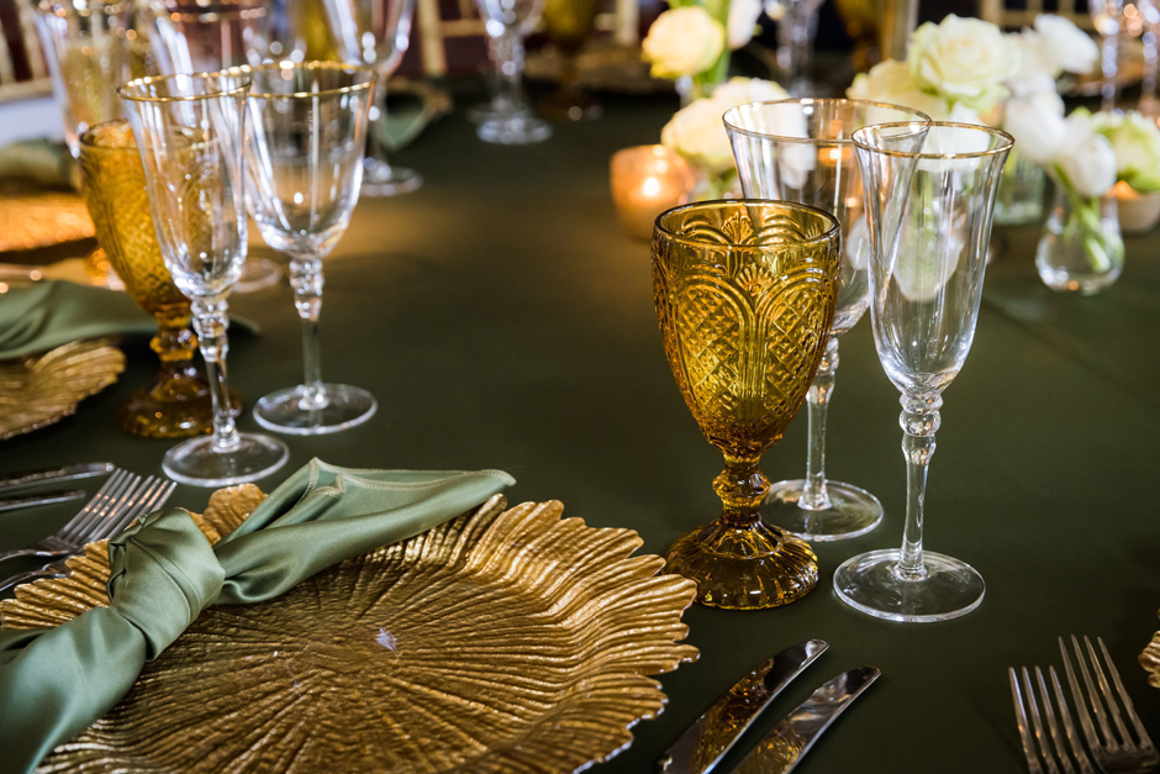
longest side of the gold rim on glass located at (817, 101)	9.2 cm
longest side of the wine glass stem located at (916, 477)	8.1 cm
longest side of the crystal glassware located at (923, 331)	21.7 cm
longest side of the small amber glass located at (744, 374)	17.9 cm
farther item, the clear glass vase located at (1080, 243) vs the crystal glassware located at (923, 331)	The clear glass vase
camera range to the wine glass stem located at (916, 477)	79.2 cm
